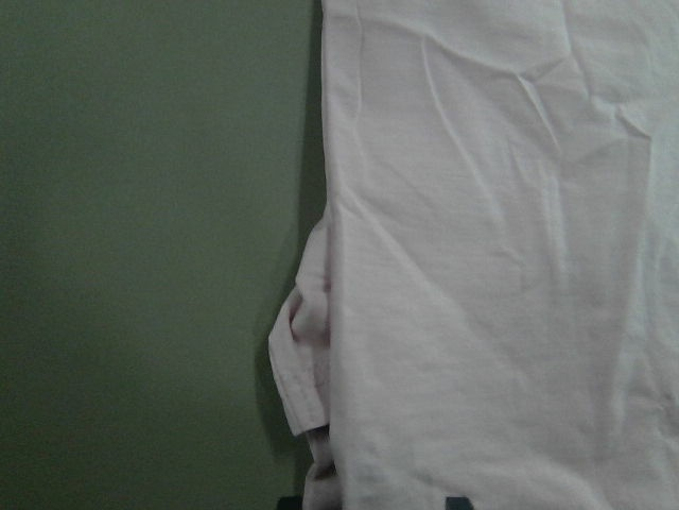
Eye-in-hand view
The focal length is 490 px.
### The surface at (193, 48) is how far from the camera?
The surface at (193, 48) sits about 19.0 cm away.

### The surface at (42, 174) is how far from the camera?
The surface at (42, 174) sits about 17.3 cm away.

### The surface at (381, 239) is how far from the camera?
The surface at (381, 239) sits about 18.5 cm away.

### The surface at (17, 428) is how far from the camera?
The surface at (17, 428) sits about 15.6 cm away.

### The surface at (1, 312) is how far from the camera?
The surface at (1, 312) sits about 16.2 cm away.

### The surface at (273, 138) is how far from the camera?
The surface at (273, 138) sits about 18.8 cm away.

